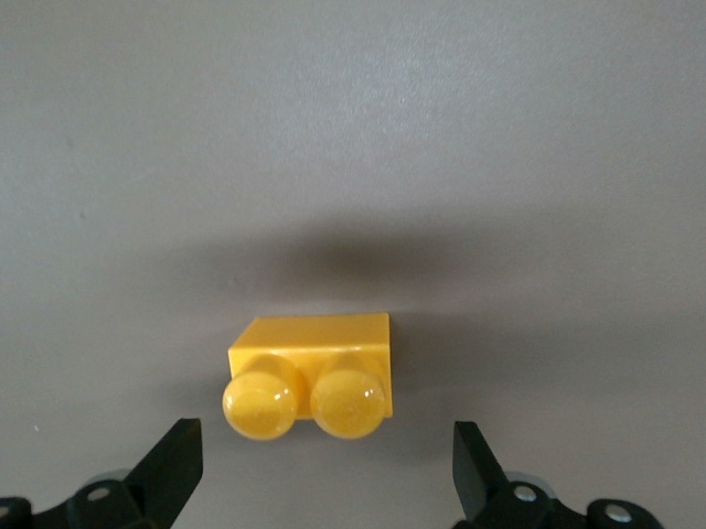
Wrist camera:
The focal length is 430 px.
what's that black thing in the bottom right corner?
It's one of the gripper's fingers.

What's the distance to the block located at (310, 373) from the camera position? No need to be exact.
159 mm.

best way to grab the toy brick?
Pinch it by its opposite flat sides.

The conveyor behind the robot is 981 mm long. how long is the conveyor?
The conveyor is 981 mm long.

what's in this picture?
A yellow toy brick with two round studs sits on a plain grey surface, with two black gripper fingers at the bottom edge.

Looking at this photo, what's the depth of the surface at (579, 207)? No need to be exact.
179 mm.

